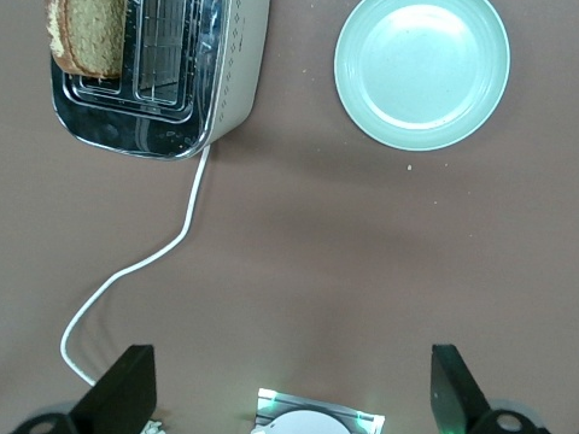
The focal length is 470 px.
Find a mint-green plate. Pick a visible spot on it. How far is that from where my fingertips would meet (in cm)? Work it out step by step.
Where the fingertips would meet: at (295, 354), depth: about 16.4 cm
Mint-green plate: at (423, 54), depth: about 54.8 cm
Forward = object depth - fingertip depth = 54.8 - 16.4 = 38.4 cm
Right of the fingertips: about 12.7 cm
Down from the fingertips: about -20.6 cm
Total distance = sqrt(forward^2 + right^2 + down^2) = sqrt(38.4^2 + 12.7^2 + (-20.6)^2) = 45.4 cm
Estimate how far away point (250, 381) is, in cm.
71.7
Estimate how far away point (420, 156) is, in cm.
58.9
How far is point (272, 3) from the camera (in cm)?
55.1
